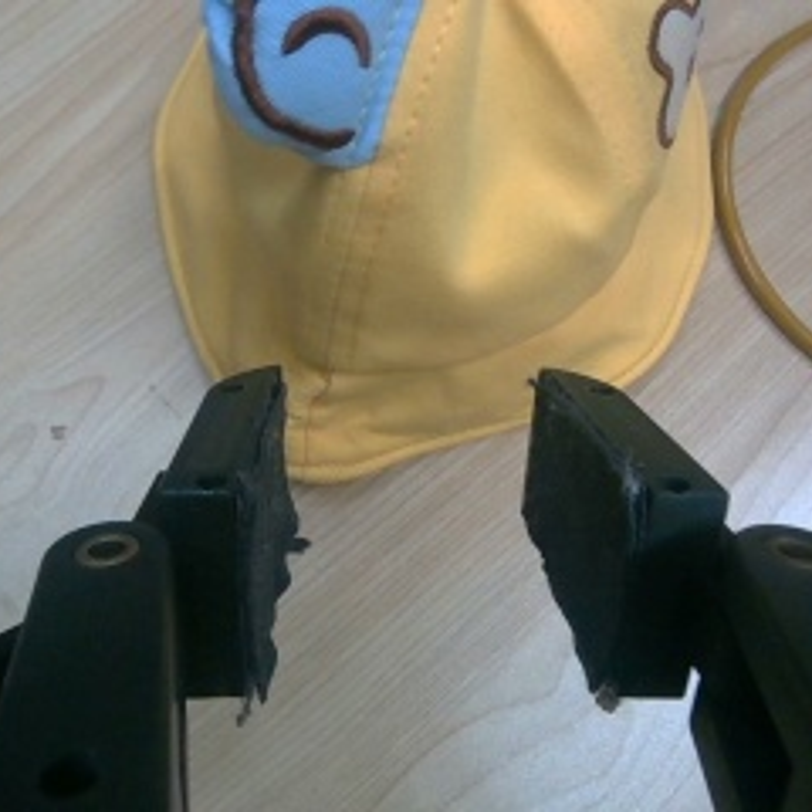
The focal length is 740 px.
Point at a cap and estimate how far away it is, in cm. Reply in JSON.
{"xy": [434, 160], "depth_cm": 14.6}
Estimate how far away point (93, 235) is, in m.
0.245
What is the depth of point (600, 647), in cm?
8.2
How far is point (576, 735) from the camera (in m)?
0.203
